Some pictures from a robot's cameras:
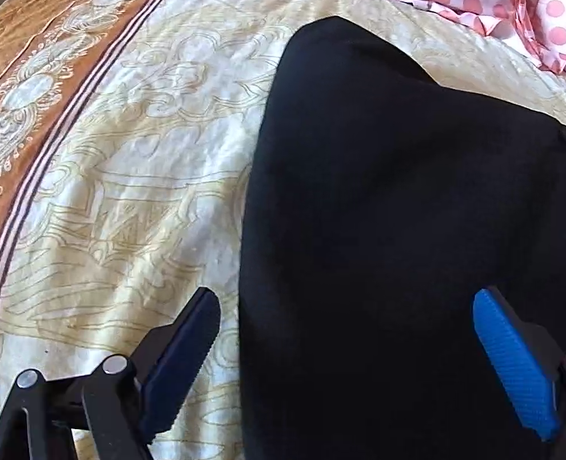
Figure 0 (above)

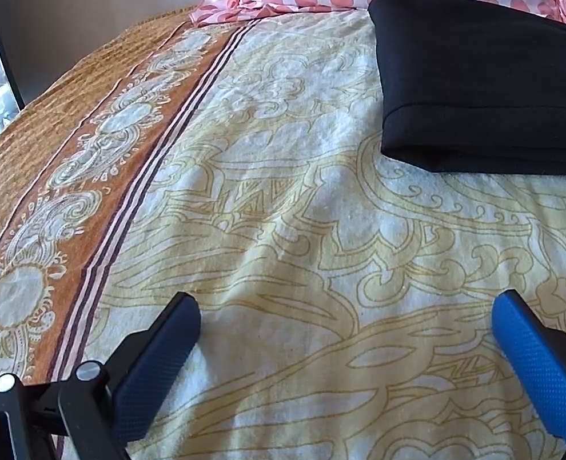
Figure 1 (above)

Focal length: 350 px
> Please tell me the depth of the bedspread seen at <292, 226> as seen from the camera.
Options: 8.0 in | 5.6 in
5.6 in
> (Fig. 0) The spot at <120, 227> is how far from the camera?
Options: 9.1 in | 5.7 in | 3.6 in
5.7 in
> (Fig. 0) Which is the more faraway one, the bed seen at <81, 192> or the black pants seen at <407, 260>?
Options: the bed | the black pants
the bed
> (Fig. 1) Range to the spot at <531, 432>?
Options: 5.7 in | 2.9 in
2.9 in
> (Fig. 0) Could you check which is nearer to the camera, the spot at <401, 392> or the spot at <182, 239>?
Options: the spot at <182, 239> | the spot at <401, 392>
the spot at <401, 392>
